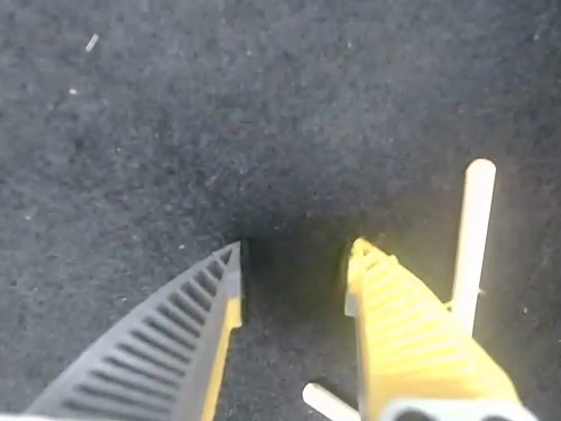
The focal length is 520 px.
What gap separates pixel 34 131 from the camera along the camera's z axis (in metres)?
0.099

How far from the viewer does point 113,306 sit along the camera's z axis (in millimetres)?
122

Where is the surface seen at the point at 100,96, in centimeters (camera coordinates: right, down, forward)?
(-3.3, -2.1, 9.5)

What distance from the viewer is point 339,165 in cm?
10.1

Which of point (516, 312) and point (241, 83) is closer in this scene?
point (241, 83)

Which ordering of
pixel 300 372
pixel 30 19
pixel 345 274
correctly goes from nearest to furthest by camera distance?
pixel 30 19 → pixel 345 274 → pixel 300 372

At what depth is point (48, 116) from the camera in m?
0.097

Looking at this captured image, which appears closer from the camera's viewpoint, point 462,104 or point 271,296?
point 462,104

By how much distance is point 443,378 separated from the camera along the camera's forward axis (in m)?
0.080

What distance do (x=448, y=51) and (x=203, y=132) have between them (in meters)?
0.047

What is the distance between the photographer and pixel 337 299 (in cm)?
11.9

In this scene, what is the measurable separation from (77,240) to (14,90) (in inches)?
1.32

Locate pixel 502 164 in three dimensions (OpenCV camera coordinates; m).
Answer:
(0.043, -0.009, 0.099)

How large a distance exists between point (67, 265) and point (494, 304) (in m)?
0.096

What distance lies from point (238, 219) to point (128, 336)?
0.032m

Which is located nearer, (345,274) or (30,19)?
(30,19)

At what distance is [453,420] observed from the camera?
72 millimetres

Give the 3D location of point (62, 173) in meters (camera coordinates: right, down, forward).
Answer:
(-0.043, -0.007, 0.104)

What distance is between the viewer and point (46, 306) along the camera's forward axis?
0.403 ft

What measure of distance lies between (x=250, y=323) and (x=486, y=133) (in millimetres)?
68

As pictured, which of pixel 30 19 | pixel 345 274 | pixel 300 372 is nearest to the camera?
pixel 30 19

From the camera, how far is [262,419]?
5.63 inches
